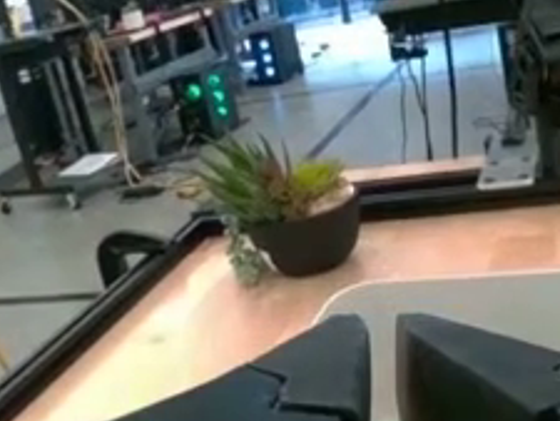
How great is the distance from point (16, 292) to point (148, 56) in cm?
196.9

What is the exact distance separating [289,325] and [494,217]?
0.731 ft

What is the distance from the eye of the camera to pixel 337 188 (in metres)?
0.675

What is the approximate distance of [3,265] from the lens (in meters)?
3.883

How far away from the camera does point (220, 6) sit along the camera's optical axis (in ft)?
15.849

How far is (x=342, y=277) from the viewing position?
0.657 metres

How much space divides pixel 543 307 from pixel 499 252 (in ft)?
0.777

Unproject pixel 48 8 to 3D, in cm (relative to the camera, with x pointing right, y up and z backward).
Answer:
(-130.8, 114.2, -456.9)

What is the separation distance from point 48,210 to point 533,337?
4.528 m

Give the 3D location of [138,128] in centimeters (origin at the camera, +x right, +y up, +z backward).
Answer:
(-84.7, 49.3, -484.8)

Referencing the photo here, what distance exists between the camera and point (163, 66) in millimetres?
4867

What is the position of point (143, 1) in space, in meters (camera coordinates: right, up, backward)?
(-0.812, 1.244, -4.797)

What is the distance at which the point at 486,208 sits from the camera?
72.4 cm

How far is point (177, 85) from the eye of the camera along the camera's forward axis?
4946mm

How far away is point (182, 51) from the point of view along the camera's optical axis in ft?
16.492

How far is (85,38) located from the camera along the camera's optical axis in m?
4.649

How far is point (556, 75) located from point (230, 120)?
436.5 cm

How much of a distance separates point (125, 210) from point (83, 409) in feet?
12.628
